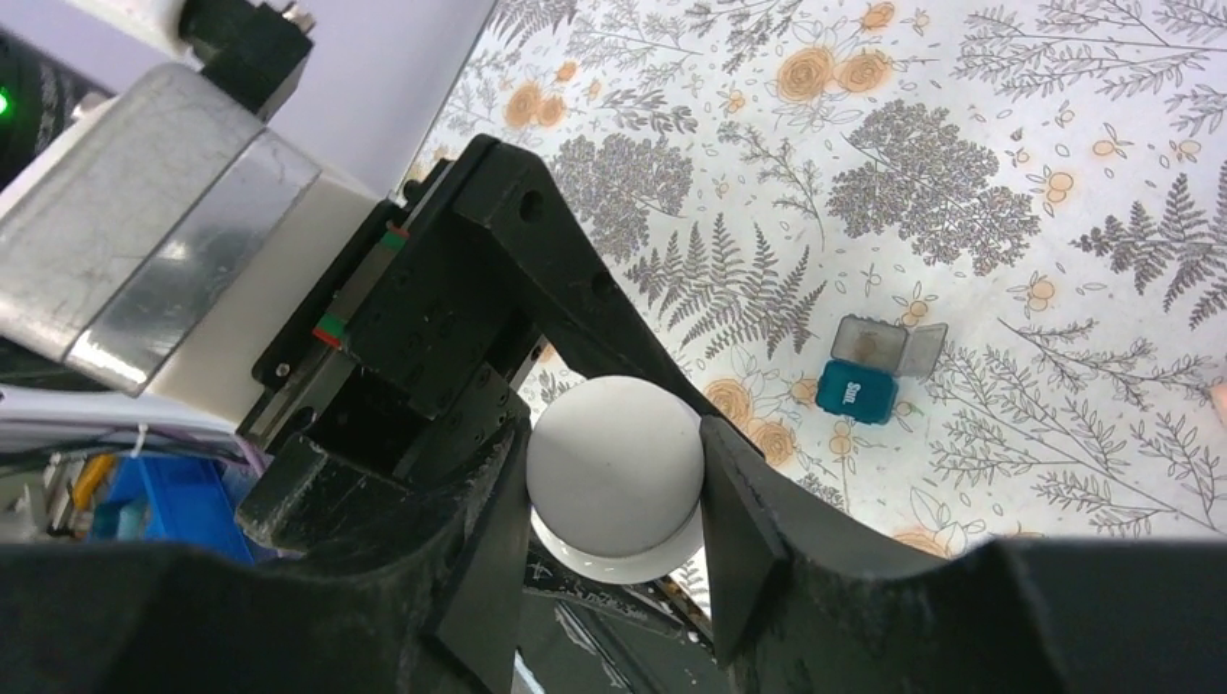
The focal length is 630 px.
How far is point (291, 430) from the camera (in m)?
0.14
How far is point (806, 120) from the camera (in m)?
0.42
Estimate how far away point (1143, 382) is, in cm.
29.7
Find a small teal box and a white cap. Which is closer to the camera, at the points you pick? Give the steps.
Small teal box: at (864, 370), depth ~ 35.0 cm
White cap: at (614, 460), depth ~ 13.2 cm
Compare the depths: 13.2 < 35.0
Answer: white cap
